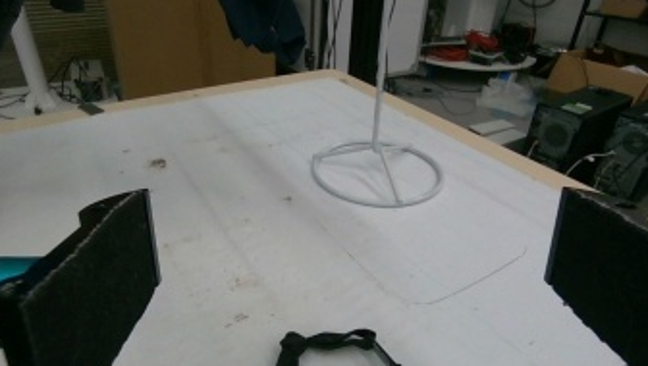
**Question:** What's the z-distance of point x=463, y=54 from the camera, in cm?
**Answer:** About 288.5 cm

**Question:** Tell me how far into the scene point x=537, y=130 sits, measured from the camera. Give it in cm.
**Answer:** About 154.0 cm

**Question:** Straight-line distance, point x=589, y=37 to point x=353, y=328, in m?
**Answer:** About 3.349 m

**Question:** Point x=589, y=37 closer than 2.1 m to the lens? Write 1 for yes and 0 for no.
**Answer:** 0

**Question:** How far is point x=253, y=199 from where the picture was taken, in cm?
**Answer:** About 39.8 cm

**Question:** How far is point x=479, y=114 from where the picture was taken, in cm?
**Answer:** About 239.4 cm

